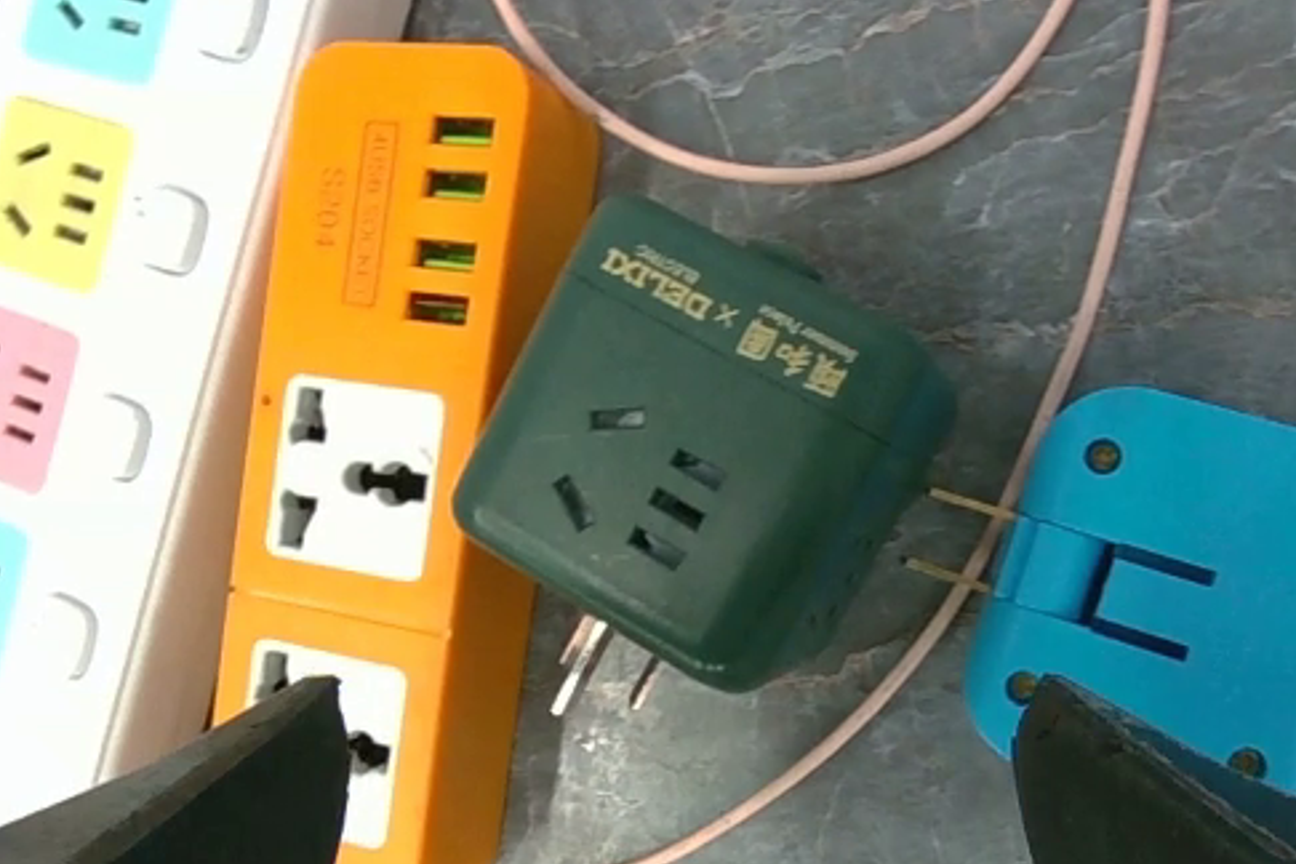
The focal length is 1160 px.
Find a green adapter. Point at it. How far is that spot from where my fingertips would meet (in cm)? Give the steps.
Where the fingertips would meet: pixel (680, 699), depth ≈ 15.0 cm
Green adapter: pixel (718, 425), depth ≈ 16.1 cm
Ahead = object depth - fingertip depth = 16.1 - 15.0 = 1.1 cm
Right of the fingertips ≈ 0.5 cm
Down from the fingertips ≈ -3.7 cm
Straight-line distance = sqrt(ahead^2 + right^2 + down^2) = sqrt(1.1^2 + 0.5^2 + (-3.7)^2) = 3.9 cm
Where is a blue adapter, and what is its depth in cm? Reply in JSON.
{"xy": [1204, 550], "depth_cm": 18.0}
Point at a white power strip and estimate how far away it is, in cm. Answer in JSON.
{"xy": [28, 652], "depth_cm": 23.3}
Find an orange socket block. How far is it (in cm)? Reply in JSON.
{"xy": [444, 150], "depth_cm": 20.2}
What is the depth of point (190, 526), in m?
0.23
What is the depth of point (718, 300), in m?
0.16
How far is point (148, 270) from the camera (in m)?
0.22
